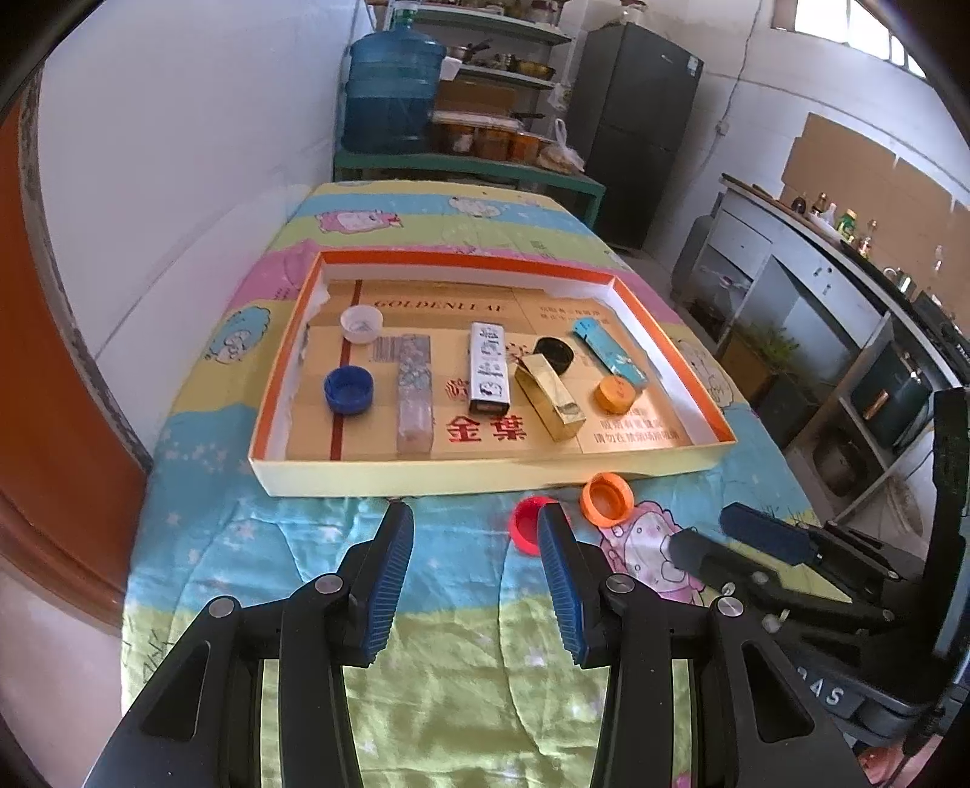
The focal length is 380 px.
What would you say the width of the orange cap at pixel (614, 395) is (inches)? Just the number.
1.1
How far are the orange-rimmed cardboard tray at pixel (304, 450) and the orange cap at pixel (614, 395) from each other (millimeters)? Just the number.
208
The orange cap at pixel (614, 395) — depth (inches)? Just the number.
10.1
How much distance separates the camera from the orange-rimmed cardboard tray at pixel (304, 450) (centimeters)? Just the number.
19.5
